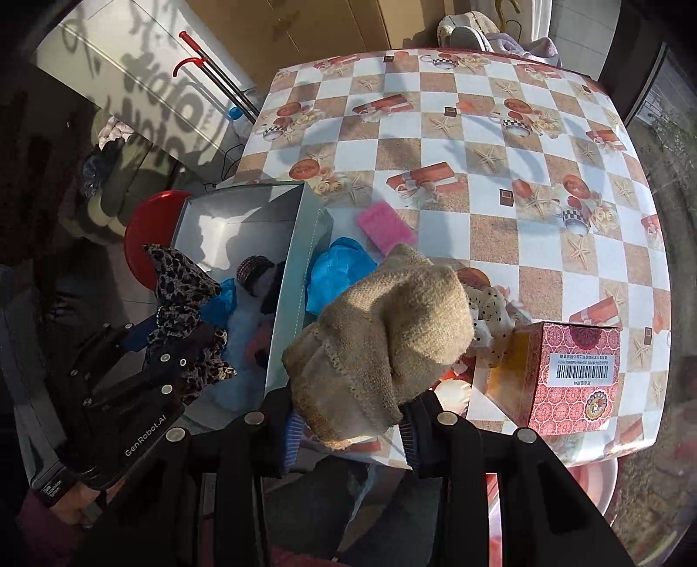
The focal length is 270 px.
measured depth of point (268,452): 6.7 cm
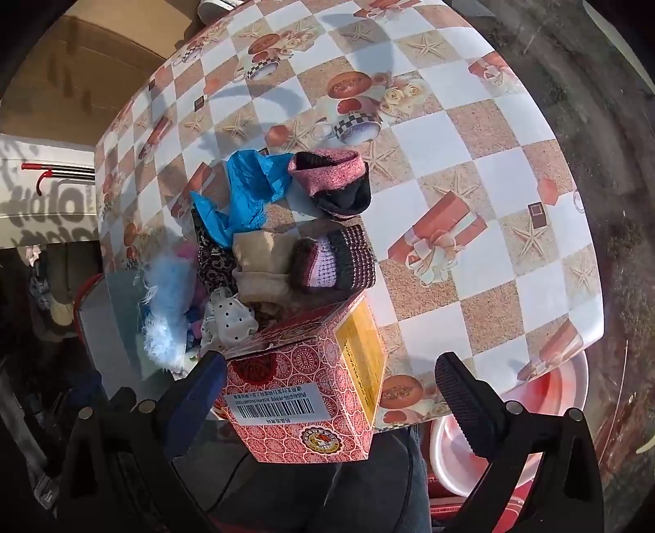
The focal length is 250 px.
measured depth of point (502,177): 19.7 cm
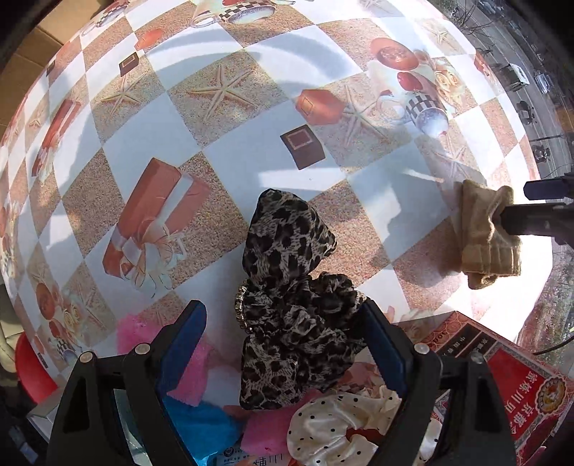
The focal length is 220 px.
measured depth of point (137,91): 11.2 cm
